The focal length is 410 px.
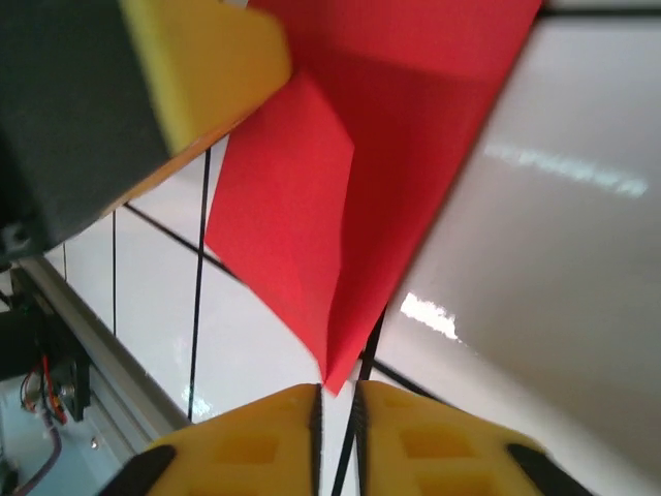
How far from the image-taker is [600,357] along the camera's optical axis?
0.088m

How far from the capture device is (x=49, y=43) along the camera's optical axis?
8.0 cm

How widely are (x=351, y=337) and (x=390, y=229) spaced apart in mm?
39

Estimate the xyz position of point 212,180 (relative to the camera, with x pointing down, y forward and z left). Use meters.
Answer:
(-0.031, 0.176, 0.051)

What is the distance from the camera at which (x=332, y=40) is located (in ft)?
0.395

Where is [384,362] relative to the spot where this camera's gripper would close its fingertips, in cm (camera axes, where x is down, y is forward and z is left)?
(0.0, 3.5, -1.5)

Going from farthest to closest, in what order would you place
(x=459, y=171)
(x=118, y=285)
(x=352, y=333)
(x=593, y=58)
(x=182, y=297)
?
1. (x=118, y=285)
2. (x=182, y=297)
3. (x=352, y=333)
4. (x=459, y=171)
5. (x=593, y=58)

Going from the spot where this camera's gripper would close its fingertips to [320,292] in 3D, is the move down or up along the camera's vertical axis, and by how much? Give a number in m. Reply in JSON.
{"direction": "up", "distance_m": 0.021}

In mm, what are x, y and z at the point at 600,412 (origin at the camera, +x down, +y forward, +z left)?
(35, 89, -60)

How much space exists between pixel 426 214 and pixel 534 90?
0.038 metres

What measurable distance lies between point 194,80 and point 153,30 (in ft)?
0.038

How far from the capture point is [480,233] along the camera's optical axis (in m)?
0.102

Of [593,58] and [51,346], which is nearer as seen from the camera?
[593,58]

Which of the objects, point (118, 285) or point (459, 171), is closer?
point (459, 171)

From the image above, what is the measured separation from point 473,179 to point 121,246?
0.744 feet

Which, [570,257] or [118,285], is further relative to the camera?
[118,285]

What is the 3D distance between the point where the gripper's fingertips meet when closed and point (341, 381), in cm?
4.7

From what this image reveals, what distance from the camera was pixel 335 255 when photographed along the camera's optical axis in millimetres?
133

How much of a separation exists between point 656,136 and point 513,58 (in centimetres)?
3.3

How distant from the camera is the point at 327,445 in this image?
0.491 feet

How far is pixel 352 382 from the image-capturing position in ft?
0.453

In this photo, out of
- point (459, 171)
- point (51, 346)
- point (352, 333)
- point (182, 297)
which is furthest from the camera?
point (51, 346)

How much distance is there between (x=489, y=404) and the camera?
0.349 ft

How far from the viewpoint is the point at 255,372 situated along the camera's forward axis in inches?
6.90

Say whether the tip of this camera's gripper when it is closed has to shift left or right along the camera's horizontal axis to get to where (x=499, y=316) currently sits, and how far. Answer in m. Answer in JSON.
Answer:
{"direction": "right", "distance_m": 0.040}

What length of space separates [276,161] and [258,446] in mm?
101

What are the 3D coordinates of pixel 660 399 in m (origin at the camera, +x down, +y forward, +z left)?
(0.030, 0.082, -0.067)
